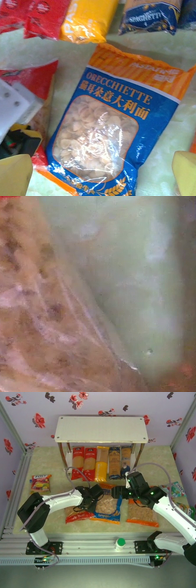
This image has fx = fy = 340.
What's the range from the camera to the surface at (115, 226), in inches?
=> 4.4in
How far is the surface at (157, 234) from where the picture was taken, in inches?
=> 4.4in
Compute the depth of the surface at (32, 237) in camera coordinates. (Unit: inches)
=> 4.3in
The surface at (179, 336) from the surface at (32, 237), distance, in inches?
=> 2.4in
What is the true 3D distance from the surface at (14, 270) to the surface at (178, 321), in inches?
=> 2.3in
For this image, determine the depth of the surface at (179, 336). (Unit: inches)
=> 4.7in
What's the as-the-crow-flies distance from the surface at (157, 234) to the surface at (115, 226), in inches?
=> 0.5in
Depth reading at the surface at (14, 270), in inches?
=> 4.3in
